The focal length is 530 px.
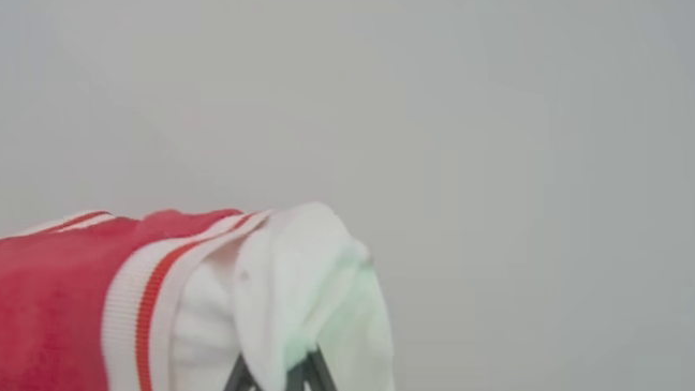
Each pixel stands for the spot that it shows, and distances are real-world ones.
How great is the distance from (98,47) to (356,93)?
0.645ft

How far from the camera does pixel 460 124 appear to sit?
391 mm

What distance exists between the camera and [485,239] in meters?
0.425

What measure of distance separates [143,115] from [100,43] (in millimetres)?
60

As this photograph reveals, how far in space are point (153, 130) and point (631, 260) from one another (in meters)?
0.374

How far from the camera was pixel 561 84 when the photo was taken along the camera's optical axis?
1.228 feet

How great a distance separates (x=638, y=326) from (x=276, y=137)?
0.319m

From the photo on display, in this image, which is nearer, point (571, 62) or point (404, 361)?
point (571, 62)

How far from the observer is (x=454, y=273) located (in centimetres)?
44.0

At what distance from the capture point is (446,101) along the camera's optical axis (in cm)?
38.5

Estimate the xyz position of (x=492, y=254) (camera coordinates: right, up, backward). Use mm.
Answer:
(111, -47, -429)

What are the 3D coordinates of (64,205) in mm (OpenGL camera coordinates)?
(-252, -7, -448)

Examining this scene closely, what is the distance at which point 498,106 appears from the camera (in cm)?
38.3

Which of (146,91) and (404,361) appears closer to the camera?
(146,91)

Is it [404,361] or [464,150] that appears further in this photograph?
[404,361]

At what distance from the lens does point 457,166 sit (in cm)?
40.2

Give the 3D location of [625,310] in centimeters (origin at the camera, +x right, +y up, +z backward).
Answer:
(21.4, -9.0, -43.7)

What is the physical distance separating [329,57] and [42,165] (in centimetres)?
26.5

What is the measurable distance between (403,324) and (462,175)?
5.61 inches

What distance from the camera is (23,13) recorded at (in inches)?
15.16

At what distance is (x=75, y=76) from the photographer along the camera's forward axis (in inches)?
15.78
